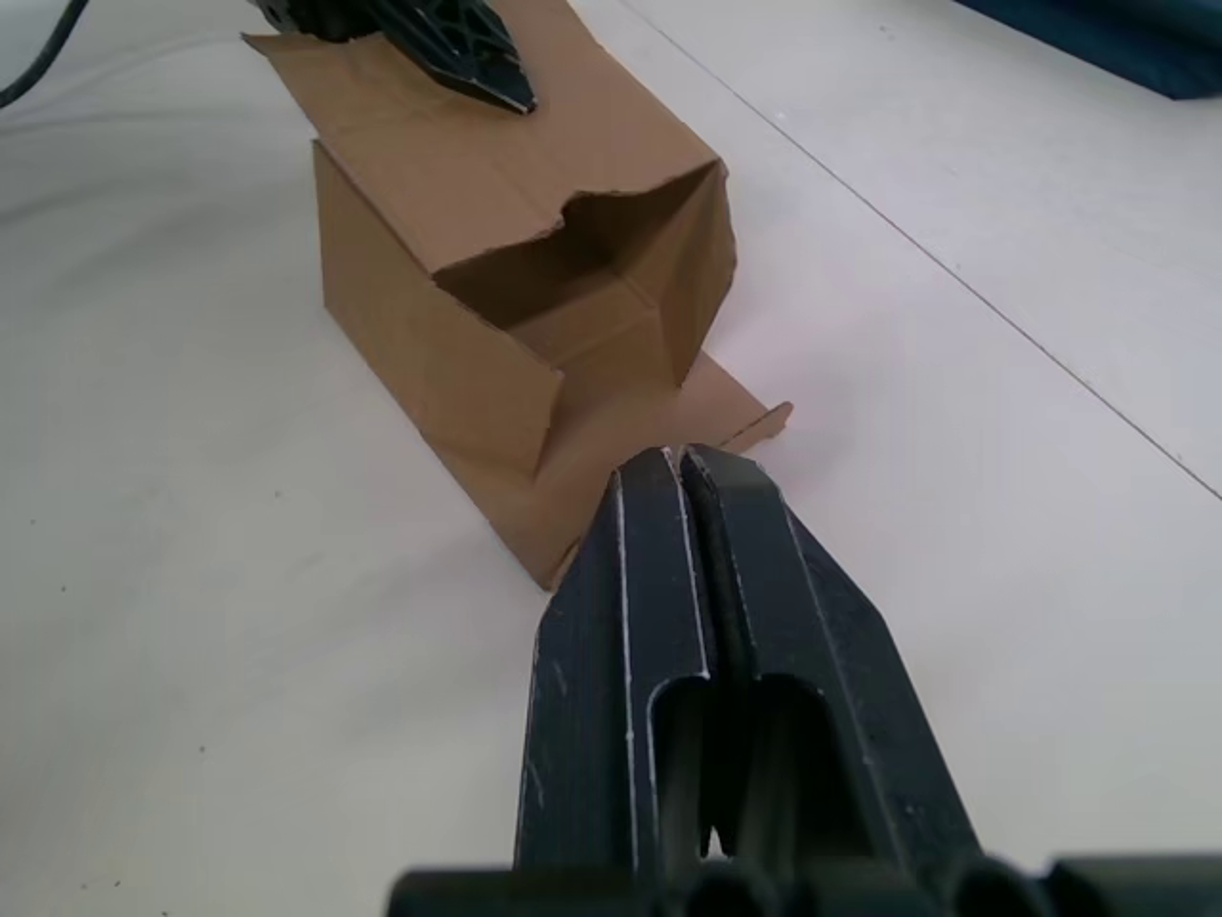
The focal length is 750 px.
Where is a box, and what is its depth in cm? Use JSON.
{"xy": [451, 190], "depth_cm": 21.5}
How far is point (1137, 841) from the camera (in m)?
0.20
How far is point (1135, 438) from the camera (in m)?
0.29
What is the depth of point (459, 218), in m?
0.21
